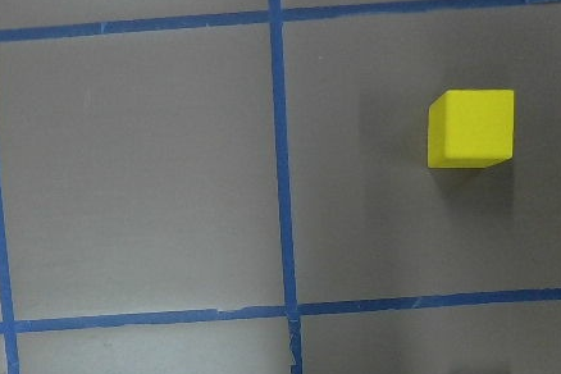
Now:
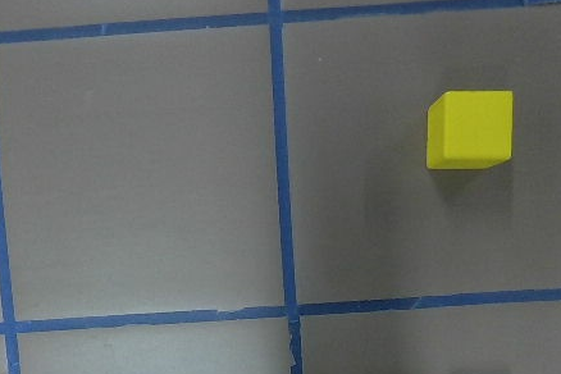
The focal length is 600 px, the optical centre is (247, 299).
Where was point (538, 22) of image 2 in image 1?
[540, 20]
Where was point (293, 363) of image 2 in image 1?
[294, 362]
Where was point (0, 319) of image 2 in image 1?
out of view
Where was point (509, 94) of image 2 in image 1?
[510, 92]
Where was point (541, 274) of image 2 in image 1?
[542, 274]
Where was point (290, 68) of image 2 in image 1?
[290, 67]
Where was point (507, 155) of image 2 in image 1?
[508, 154]
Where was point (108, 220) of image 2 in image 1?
[107, 220]
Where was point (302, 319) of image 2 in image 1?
[303, 319]
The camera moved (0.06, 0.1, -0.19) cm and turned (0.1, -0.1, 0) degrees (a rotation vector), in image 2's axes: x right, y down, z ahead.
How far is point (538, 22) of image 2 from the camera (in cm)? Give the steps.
In image 1: (540, 20)
Lens distortion: small
With the camera's turn undone = (540, 20) rotated by (-0.1, 0.1, 0) degrees = (541, 21)
Disparity in x = 541 - 538 = 3 px, too small to triangulate
Estimated depth ≈ 46.8 cm
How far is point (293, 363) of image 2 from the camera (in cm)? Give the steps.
In image 1: (294, 362)
Lens distortion: small
With the camera's turn undone = (294, 362) rotated by (-0.1, 0.1, 0) degrees = (295, 363)
Disparity in x = 295 - 293 = 2 px, too small to triangulate
Estimated depth ≈ 50.2 cm
